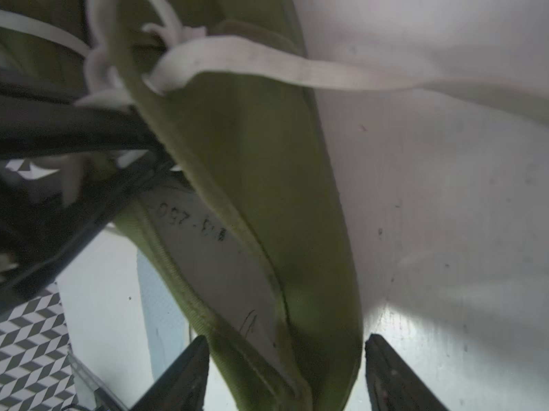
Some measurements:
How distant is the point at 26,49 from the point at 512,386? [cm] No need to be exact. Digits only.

38

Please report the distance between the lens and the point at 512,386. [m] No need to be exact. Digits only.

0.09

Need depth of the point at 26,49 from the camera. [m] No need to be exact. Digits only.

0.20

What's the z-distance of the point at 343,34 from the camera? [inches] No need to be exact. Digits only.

4

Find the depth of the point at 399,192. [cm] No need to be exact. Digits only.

10

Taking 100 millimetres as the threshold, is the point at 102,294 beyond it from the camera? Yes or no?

Yes

